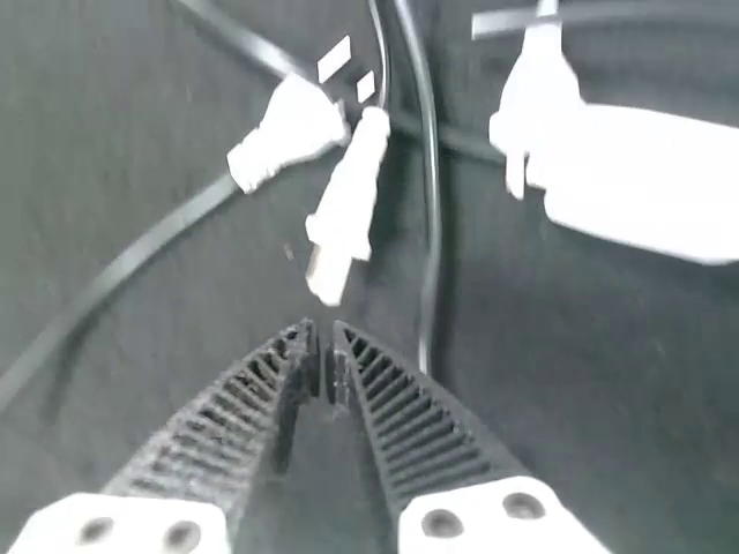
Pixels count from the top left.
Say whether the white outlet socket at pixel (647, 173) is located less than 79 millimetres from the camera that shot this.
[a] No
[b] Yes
a
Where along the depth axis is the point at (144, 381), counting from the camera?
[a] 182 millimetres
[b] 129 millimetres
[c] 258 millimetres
a
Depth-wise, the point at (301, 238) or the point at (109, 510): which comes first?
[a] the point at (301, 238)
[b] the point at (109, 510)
b
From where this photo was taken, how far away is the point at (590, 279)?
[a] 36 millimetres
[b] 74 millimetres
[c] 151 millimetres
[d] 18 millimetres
c
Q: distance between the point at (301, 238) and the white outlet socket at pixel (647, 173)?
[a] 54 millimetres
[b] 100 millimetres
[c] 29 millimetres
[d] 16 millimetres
b
